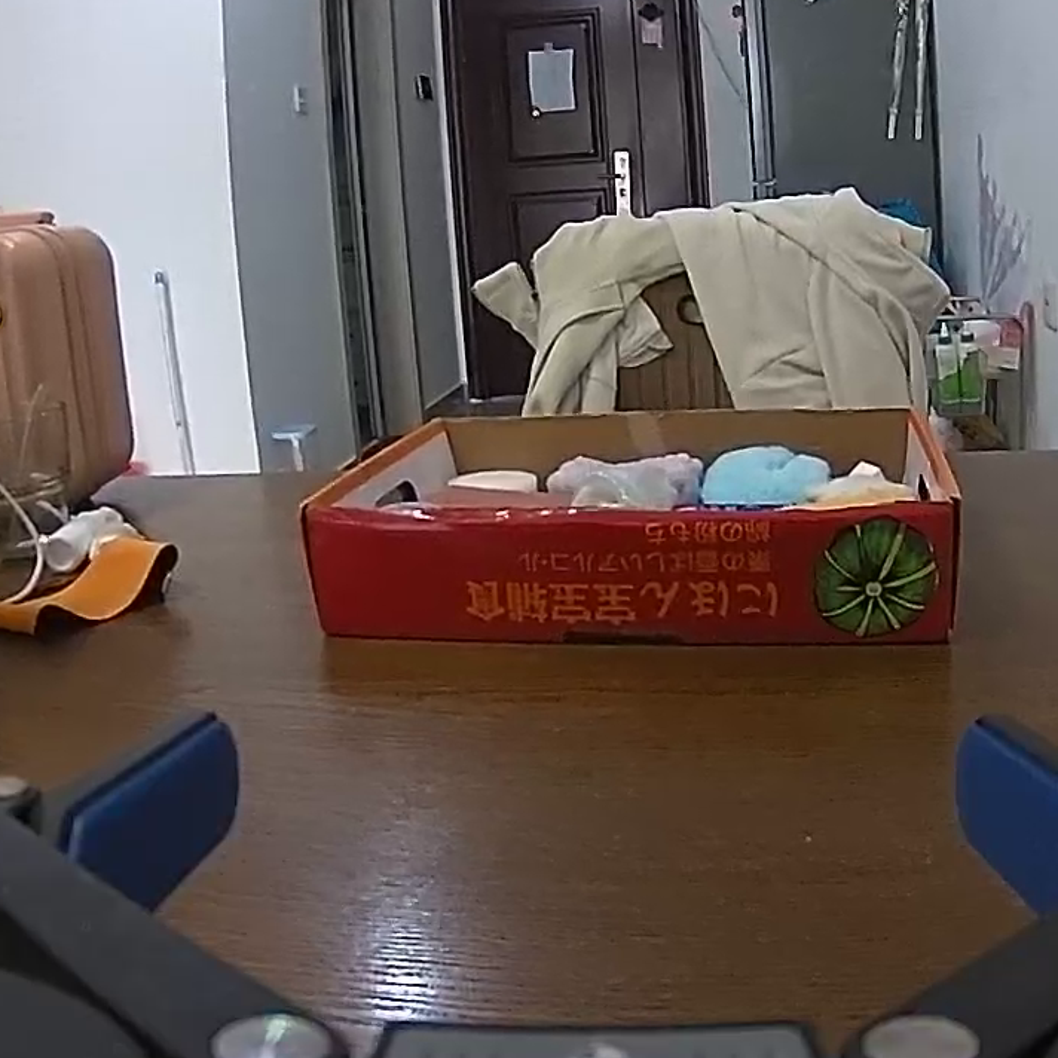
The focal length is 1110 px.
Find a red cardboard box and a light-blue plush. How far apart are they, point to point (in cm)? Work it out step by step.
Red cardboard box: at (394, 566), depth ~ 54.9 cm
Light-blue plush: at (749, 479), depth ~ 68.2 cm
Difference across the image ~ 20.0 cm
Depth difference = 68.2 - 54.9 = 13.3 cm
Straight-line distance = sqrt(difference across the image**2 + depth difference**2) = sqrt(20.0**2 + 13.3**2) = 24.0 cm
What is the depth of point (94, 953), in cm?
6.4
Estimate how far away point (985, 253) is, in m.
2.524
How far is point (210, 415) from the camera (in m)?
3.097
